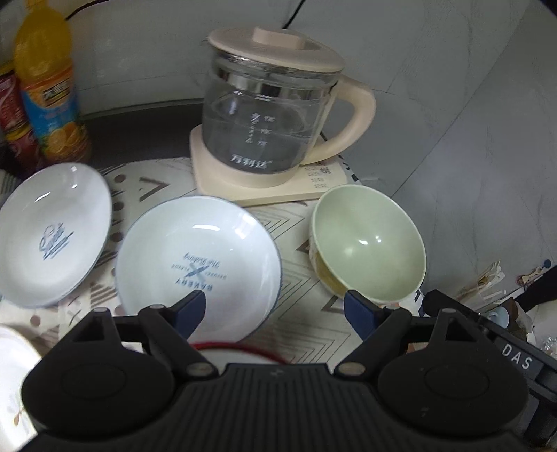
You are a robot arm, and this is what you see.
How much distance separates the camera from the spot at (x=296, y=52)?
[1] 212 millimeters
[2] 302 millimeters
1

Tell me the distance between the camera and the spot at (x=111, y=174).
[1] 898 millimeters
[2] 306 millimeters
[3] 524 millimeters
[4] 1540 millimeters
2

What's the camera depth reading for the spot at (x=359, y=188)?
[1] 307 millimeters
[2] 910 millimeters
[3] 529 millimeters
1

How far is the spot at (x=252, y=178) from where the picture was taken?
[1] 579 millimeters
[2] 1087 millimeters
[3] 308 millimeters
[4] 164 millimeters
3

